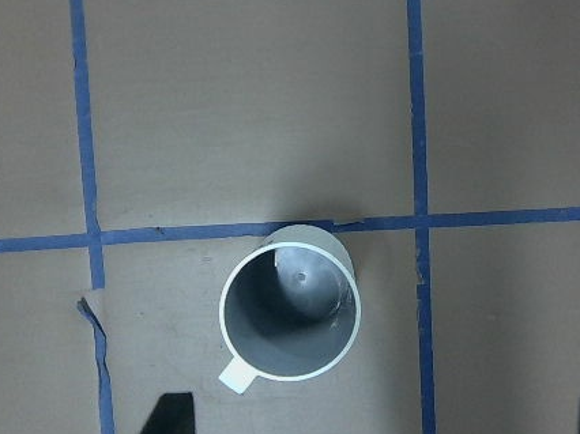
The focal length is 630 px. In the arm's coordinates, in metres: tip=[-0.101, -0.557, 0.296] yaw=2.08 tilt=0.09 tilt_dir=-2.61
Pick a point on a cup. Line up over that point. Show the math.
Cup: pixel (289, 314)
Where the gripper would land: (354, 249)
Gap right in the picture ~ -0.049 m
Gap up in the picture ~ -0.047 m
Picture right, in the arm's axes = (cos(yaw), sin(yaw)) = (cos(2.08), sin(2.08)) = (-0.487, 0.873)
Picture up, in the arm's axes = (-sin(yaw), cos(yaw)) = (-0.873, -0.487)
Move = gap right * picture right + gap up * picture up = -0.049 * (-0.487, 0.873) + (-0.047) * (-0.873, -0.487) = (0.065, -0.020) m
New position = tip + move = (-0.101, -0.557) + (0.065, -0.020) = (-0.036, -0.577) m
Distance to move = sqrt(0.065**2 + (-0.020)**2) = 0.068 m
Lined up already (within 0.02 m)? 0.068 >= 0.02, so no
